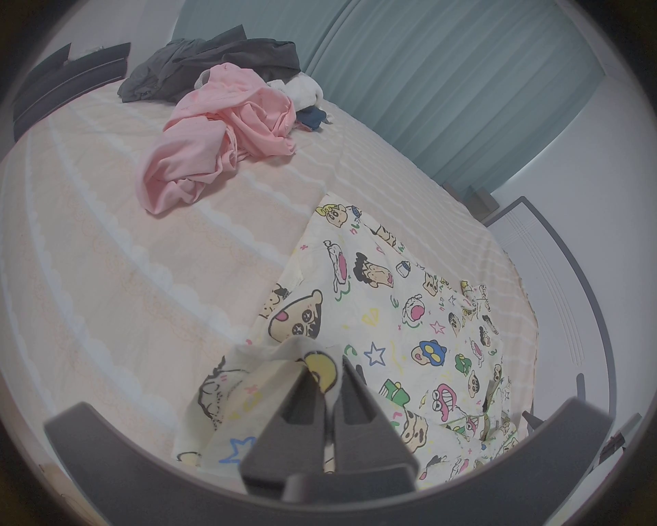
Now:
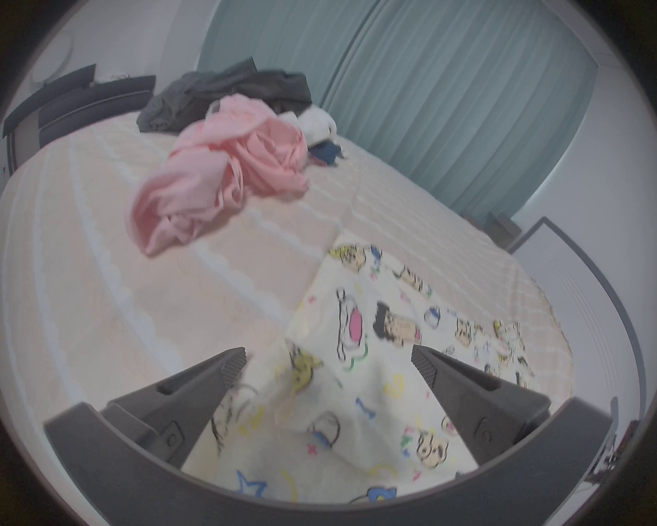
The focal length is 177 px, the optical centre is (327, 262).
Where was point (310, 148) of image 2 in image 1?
[297, 114]
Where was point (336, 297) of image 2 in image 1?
[324, 245]
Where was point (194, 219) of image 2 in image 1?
[197, 182]
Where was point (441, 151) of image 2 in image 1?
[427, 121]
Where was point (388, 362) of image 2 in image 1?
[366, 298]
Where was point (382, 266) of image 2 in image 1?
[361, 224]
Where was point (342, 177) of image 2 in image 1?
[326, 142]
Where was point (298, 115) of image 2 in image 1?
[286, 82]
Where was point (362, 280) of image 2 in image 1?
[344, 234]
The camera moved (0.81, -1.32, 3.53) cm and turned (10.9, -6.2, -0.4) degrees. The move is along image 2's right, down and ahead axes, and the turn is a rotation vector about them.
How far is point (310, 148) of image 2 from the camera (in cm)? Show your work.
Match in image 1: (297, 114)
Lens distortion: too large to triangulate
Depth by eye: about 36.8 cm
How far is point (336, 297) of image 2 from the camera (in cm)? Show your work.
Match in image 1: (324, 245)
Lens distortion: small
Corrected for the turn = (324, 245) rotated by (-10.9, 6.2, 0.4) degrees = (343, 279)
Disparity in y = 279 - 297 = -18 px
Pixels from centre = 279 - 262 = 17 px
Depth = (focal length * move down - pixels from centre * move ahead) / disparity = (177 * (-1.32) - 17 * 3.53) / (-18) = (-233.64 - 60.01) / (-18) = -293.65 / (-18) = 16.3 cm
